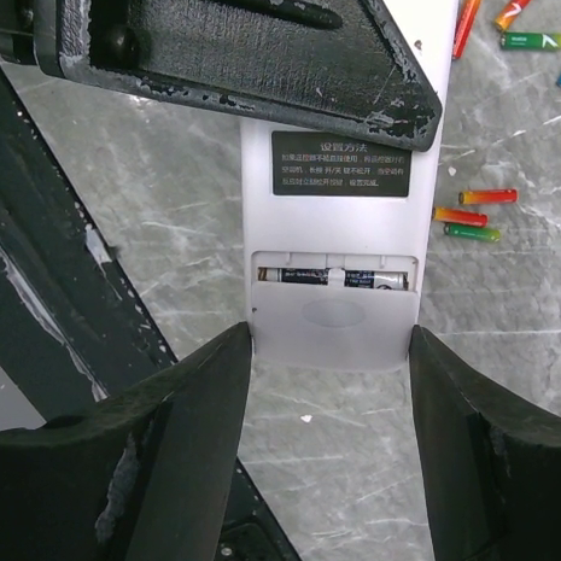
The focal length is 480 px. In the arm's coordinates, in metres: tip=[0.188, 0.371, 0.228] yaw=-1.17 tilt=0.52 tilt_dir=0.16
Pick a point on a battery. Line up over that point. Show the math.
Battery: pixel (361, 279)
Going straight down, the gripper lands at: (326, 335)
Gap right in the picture: about 0.010 m
Gap up in the picture: about 0.019 m
Picture right, in the arm's axes = (cos(yaw), sin(yaw)) = (cos(-1.17), sin(-1.17)) = (0.390, -0.921)
Picture up, in the arm's axes = (-sin(yaw), cos(yaw)) = (0.921, 0.390)
Move = gap right * picture right + gap up * picture up = 0.010 * (0.390, -0.921) + 0.019 * (0.921, 0.390) = (0.021, -0.002) m
New position = tip + move = (0.188, 0.371) + (0.021, -0.002) = (0.209, 0.369) m
Length of the move = sqrt(0.021^2 + (-0.002)^2) = 0.021 m
Already lined up (within 0.02 m)? 0.021 >= 0.02, so no
